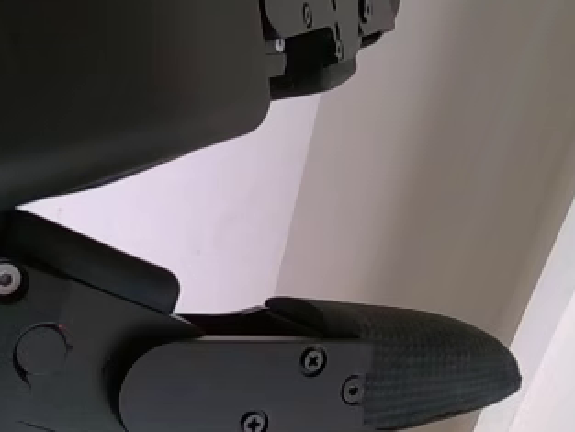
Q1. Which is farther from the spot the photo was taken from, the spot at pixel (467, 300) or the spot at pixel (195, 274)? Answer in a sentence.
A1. The spot at pixel (467, 300) is the farther one.

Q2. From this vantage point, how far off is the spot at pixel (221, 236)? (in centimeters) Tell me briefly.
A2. 42.9 cm, roughly.

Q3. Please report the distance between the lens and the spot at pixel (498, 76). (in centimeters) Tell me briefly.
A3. Depth: 47.5 cm.

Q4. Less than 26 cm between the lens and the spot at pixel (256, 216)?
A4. No.

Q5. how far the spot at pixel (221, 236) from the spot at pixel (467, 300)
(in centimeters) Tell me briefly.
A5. Estimated: 19.3 cm.

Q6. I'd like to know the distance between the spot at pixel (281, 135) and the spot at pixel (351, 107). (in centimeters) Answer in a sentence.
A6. That's roughly 5.8 cm.

